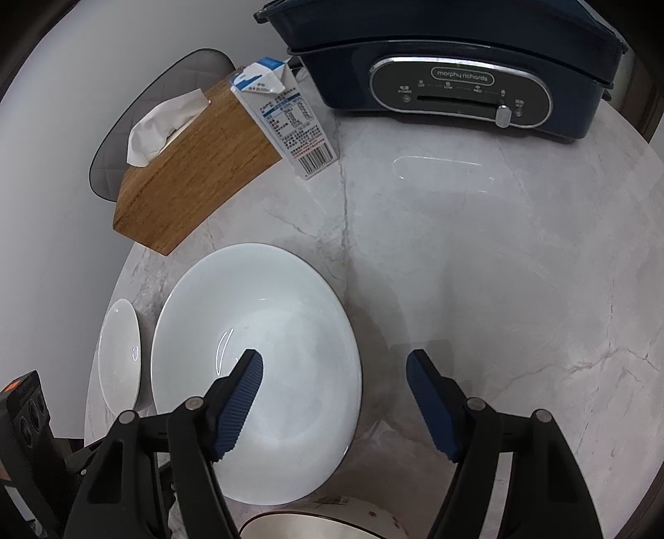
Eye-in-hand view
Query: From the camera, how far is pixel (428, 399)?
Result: 86 millimetres
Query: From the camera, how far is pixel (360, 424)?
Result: 141 millimetres
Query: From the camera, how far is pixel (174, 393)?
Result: 141 millimetres
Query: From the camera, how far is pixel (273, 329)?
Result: 169 millimetres
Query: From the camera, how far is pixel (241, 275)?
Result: 169 millimetres
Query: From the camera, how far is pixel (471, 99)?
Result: 128 millimetres
